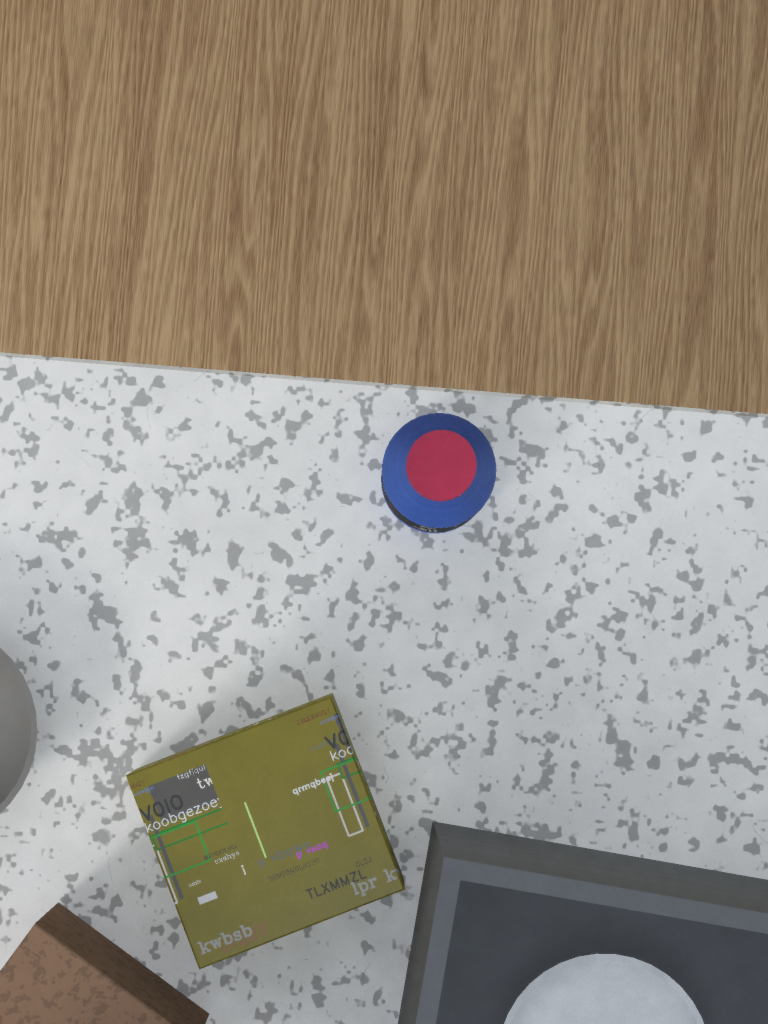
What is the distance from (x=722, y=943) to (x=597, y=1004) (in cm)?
6.5

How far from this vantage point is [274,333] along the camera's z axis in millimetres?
1756

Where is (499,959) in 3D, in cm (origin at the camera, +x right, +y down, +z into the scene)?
(5.4, 20.9, 110.1)

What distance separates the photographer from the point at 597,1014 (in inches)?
43.16

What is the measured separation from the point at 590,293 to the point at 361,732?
722 millimetres

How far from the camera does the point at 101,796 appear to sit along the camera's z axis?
1107 mm

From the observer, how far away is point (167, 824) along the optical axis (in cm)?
105.3

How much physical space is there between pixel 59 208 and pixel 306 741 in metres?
0.80

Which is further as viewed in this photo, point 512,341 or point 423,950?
point 512,341

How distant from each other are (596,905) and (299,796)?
0.16 meters

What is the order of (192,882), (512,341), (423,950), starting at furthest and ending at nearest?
(512,341), (192,882), (423,950)

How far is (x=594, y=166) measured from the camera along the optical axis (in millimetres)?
1763

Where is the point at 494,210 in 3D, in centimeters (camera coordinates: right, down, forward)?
(8.3, -22.6, 176.1)

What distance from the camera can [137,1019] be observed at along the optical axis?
1.02m

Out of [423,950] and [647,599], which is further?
[647,599]

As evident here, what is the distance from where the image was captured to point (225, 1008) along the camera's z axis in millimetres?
1102

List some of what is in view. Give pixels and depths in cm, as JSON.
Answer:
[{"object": "bottle", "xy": [437, 473], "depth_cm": 100.5}]

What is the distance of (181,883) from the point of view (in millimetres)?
1052
